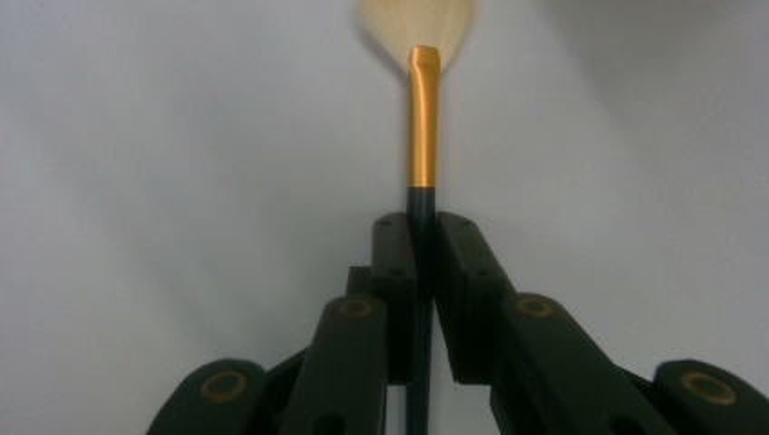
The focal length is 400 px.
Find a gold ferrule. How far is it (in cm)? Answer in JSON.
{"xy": [425, 58], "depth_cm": 8.8}
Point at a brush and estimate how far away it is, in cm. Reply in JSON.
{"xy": [418, 28], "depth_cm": 8.9}
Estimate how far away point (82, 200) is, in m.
0.116
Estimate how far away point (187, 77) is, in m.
0.111
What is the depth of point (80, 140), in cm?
11.4
